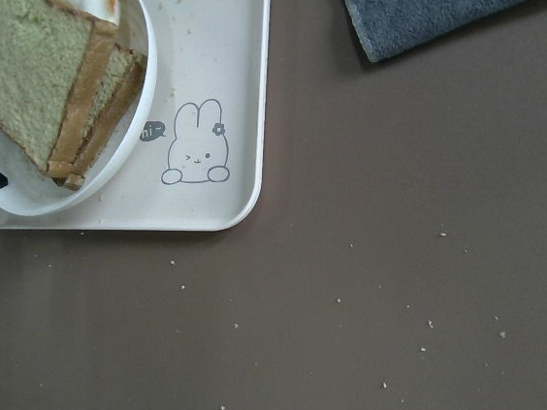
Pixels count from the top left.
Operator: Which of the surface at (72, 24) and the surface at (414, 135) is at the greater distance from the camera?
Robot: The surface at (72, 24).
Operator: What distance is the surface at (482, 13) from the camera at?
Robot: Approximately 25.6 cm.
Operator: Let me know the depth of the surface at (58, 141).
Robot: Approximately 34.1 cm.
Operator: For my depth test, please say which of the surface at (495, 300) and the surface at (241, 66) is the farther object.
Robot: The surface at (241, 66).
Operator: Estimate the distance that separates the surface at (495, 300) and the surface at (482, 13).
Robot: Approximately 16.1 cm.
